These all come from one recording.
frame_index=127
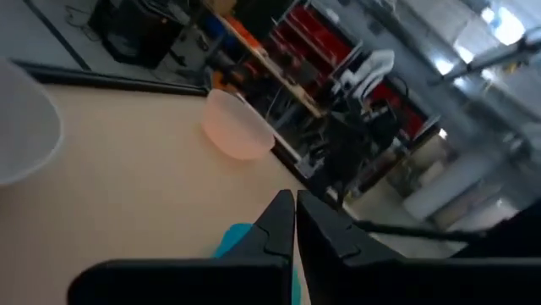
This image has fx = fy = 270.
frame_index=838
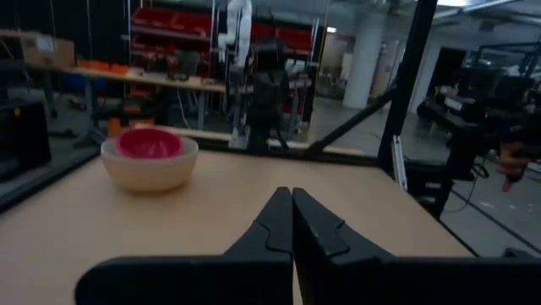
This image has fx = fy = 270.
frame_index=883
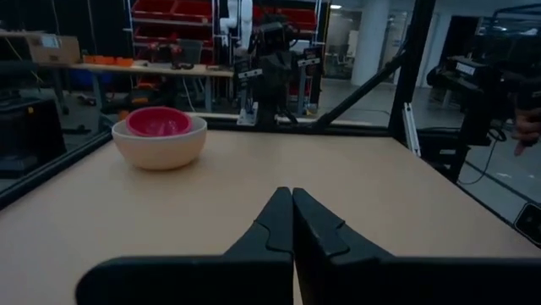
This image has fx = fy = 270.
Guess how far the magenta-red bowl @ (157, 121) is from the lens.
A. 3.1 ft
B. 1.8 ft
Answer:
B. 1.8 ft
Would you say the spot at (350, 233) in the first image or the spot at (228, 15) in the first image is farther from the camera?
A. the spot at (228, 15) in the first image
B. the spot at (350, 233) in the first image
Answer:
A. the spot at (228, 15) in the first image
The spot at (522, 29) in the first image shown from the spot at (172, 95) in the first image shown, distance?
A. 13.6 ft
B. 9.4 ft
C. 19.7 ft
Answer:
A. 13.6 ft
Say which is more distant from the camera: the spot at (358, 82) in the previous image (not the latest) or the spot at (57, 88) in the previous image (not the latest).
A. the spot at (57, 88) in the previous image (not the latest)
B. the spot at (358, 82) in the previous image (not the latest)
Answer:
B. the spot at (358, 82) in the previous image (not the latest)
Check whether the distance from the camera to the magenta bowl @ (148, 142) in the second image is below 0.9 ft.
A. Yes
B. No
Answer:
B. No
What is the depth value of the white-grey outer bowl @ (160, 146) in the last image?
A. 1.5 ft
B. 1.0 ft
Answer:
A. 1.5 ft
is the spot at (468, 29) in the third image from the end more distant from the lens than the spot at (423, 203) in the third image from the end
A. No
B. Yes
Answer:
A. No
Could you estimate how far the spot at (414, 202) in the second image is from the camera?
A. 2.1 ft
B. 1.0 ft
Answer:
A. 2.1 ft
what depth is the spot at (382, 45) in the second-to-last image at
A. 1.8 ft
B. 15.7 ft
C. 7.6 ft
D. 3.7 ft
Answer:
B. 15.7 ft
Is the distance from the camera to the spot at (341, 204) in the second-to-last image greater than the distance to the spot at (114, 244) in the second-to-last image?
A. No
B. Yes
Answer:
B. Yes
